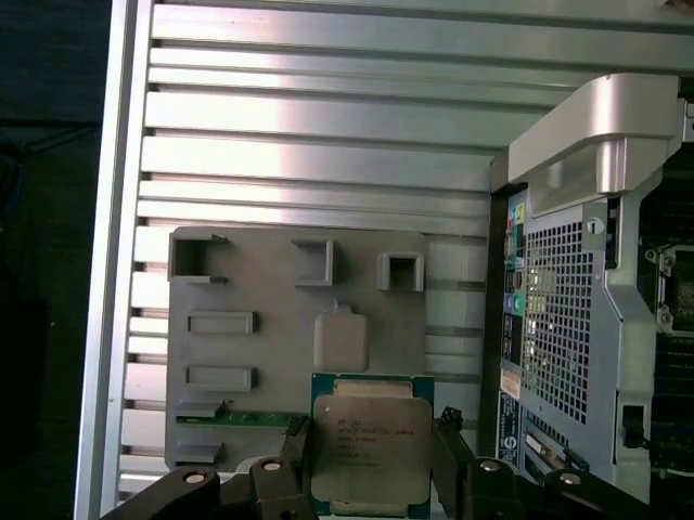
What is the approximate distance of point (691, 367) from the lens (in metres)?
0.346

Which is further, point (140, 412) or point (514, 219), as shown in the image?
point (140, 412)

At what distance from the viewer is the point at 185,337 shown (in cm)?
36.3

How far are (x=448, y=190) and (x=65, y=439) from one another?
4.314 feet

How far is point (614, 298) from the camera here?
20.9 cm

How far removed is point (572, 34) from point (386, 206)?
0.734ft

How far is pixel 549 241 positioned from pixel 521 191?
0.065 metres

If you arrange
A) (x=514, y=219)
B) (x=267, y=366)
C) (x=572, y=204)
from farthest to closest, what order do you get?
(x=267, y=366) > (x=514, y=219) > (x=572, y=204)

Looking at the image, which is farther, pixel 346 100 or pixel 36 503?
pixel 36 503

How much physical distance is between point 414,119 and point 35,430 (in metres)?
1.377

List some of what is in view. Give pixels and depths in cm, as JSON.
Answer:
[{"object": "cpu", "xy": [367, 443], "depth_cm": 15.3}, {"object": "green memory stick", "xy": [254, 417], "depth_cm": 34.9}]

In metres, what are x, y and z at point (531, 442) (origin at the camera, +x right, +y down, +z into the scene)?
(0.140, 0.133, 0.321)

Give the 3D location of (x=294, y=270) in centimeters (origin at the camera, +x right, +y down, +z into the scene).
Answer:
(-4.3, 0.4, 36.5)

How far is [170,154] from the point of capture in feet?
1.233

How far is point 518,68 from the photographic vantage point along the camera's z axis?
1.228ft

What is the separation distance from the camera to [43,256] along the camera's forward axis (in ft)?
3.971

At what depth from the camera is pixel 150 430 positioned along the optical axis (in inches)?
14.52

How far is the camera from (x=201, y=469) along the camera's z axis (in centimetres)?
10.6
